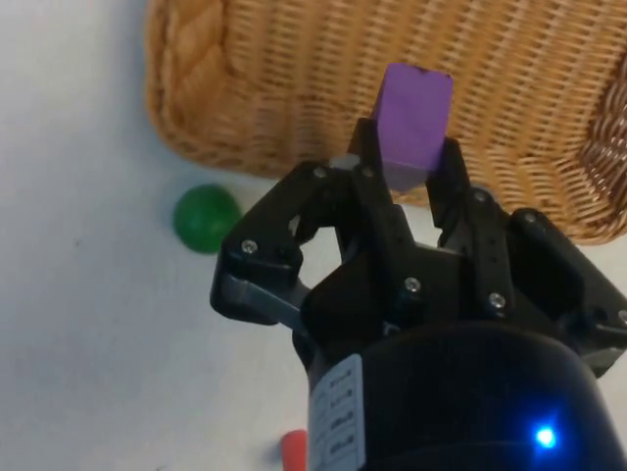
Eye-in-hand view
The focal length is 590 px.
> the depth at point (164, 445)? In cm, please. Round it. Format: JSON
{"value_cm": 50}
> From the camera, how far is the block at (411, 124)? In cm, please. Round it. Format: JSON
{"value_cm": 22}
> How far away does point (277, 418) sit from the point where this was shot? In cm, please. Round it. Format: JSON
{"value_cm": 49}
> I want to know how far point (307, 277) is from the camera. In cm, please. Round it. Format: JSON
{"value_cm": 42}
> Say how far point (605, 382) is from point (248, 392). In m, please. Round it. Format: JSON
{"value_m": 0.30}
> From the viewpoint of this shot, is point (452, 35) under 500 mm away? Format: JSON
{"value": true}
